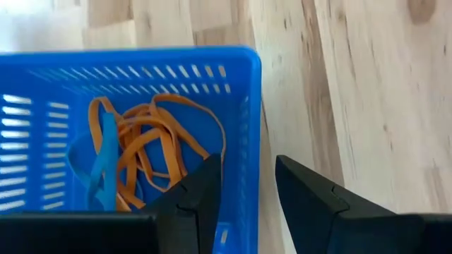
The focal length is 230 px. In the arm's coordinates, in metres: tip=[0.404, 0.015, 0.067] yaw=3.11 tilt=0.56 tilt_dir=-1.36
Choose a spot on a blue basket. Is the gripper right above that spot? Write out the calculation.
Blue basket: at (52, 83)
Going straight down, the gripper lands at: (248, 168)
Error right in the picture ≈ -0.127 m
Error up in the picture ≈ 0.055 m
Picture right, in the arm's axes = (cos(yaw), sin(yaw)) = (cos(3.11), sin(3.11)) = (-1.000, 0.032)
Picture up, in the arm's axes = (-sin(yaw), cos(yaw)) = (-0.032, -1.000)
Move = error right × picture right + error up × picture up = -0.127 × (-1.000, 0.032) + 0.055 × (-0.032, -1.000) = (0.125, -0.059) m
New position = tip + move = (0.404, 0.015) + (0.125, -0.059) = (0.529, -0.044) m
Distance to move = √(0.125² + (-0.059)²) = 0.138 m
Lined up (within 0.02 m)? 0.138 ≥ 0.02, so no
